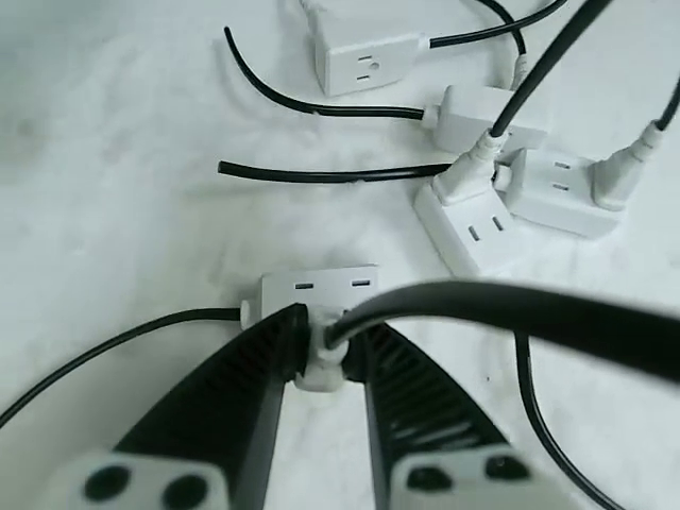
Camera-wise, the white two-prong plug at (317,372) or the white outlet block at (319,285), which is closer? The white two-prong plug.
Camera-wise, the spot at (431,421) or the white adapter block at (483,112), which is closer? The spot at (431,421).
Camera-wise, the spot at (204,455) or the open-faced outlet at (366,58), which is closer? The spot at (204,455).
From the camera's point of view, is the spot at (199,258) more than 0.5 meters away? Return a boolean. False
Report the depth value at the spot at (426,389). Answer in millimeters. 99 millimeters.
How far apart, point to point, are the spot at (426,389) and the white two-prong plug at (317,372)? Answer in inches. 1.5 inches.
